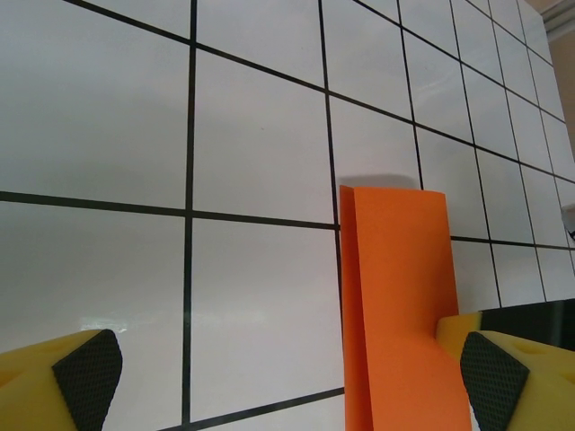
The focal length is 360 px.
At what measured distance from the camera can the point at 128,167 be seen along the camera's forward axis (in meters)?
0.169

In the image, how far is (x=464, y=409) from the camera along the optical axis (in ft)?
0.825

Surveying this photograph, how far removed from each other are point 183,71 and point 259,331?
0.148 m

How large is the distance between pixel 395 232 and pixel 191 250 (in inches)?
5.80

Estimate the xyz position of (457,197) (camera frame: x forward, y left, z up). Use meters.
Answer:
(0.327, -0.159, 0.018)

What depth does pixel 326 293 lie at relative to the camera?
220mm

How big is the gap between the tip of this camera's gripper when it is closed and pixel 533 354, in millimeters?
55

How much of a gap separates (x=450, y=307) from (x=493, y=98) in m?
0.286

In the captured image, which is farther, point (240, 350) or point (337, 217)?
point (337, 217)

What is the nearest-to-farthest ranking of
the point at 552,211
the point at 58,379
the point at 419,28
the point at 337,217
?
the point at 58,379 → the point at 337,217 → the point at 419,28 → the point at 552,211

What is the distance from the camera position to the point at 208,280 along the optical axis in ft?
0.591

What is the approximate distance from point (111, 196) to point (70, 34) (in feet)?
0.262

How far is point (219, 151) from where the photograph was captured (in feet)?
0.650

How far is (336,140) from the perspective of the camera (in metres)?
0.252

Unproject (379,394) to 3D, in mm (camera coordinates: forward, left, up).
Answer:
(219, -58, -110)

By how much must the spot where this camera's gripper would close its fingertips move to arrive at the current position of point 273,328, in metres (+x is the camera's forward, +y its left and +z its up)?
(0.101, 0.008, -0.027)

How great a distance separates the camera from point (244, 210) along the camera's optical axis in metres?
0.200

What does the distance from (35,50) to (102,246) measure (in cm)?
9.2

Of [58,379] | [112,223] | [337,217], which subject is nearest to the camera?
[58,379]

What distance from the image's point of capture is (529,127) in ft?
1.515

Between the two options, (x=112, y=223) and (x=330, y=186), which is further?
(x=330, y=186)

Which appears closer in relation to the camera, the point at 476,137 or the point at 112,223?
the point at 112,223

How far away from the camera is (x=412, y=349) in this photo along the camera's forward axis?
239 millimetres

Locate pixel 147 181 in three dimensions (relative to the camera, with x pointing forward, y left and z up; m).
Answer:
(0.173, 0.067, 0.017)

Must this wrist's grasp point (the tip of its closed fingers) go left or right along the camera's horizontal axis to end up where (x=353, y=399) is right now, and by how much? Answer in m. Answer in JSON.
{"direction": "right", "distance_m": 0.040}

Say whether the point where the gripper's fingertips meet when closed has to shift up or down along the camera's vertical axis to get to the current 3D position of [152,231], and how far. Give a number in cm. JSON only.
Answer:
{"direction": "up", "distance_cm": 2.8}

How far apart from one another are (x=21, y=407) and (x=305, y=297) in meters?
0.161
